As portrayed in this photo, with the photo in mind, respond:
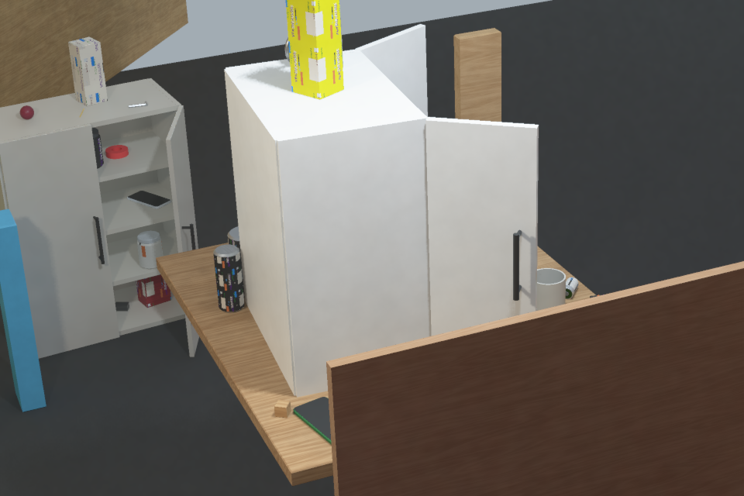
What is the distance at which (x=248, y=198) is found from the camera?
2.829 m

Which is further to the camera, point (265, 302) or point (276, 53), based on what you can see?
point (276, 53)

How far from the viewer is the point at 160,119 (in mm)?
4751

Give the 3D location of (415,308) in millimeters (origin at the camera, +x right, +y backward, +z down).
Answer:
(79, -2719, 112)

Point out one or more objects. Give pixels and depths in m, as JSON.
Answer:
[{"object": "block", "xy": [282, 408], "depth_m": 2.651}, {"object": "battery", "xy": [570, 287], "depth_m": 3.011}]

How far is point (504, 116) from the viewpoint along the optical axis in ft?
20.897

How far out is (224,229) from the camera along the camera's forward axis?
5.464m

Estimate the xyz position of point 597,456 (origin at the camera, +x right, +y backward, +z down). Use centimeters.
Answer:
(36.3, -238.2, 33.6)

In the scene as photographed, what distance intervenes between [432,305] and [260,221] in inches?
14.08

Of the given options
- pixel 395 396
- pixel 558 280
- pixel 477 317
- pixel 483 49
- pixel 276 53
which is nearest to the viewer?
pixel 395 396

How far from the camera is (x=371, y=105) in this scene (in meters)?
2.634

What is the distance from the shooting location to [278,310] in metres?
2.729

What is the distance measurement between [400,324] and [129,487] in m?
1.556

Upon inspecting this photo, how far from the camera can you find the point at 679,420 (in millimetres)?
2420

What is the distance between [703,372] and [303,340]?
0.719 meters

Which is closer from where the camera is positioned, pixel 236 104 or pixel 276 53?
pixel 236 104

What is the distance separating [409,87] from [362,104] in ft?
1.422

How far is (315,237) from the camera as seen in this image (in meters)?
2.594
